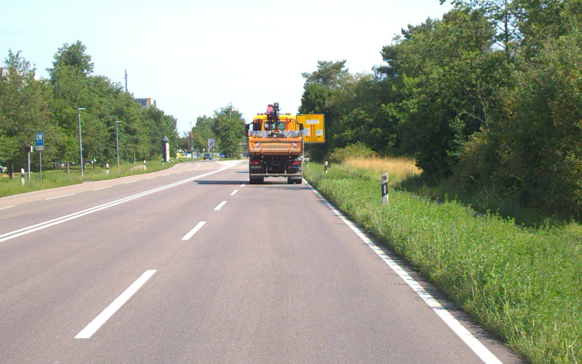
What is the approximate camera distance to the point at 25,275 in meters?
16.1

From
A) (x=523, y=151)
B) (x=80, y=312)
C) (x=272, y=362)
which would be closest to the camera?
(x=272, y=362)

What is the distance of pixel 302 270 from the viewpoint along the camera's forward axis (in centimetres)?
1706

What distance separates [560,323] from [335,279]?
582cm

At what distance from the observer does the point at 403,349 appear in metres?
10.3

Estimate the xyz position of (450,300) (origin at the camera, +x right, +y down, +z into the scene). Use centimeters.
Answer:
(163, 120, 1362)

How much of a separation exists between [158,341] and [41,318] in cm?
185

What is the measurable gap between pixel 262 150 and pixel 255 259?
42.0m

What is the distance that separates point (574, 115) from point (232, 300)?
17.3 metres

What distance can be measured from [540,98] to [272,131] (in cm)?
3264

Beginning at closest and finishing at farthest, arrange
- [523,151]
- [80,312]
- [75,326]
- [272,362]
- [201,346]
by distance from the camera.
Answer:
[272,362], [201,346], [75,326], [80,312], [523,151]

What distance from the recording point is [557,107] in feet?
104

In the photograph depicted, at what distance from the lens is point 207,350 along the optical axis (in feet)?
33.5

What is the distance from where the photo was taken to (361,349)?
10.3m

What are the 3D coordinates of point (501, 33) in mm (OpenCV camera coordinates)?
(8440, -5914, 53445)

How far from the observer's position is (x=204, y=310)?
1271 centimetres

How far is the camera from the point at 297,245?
69.9ft

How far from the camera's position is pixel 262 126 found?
6051cm

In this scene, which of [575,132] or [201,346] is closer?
[201,346]

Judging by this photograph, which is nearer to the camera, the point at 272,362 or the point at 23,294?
the point at 272,362

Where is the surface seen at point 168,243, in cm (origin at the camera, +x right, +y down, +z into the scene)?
(-201, 99, 2193)

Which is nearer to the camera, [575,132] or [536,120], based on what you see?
[575,132]

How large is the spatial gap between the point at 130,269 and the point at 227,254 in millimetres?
2608
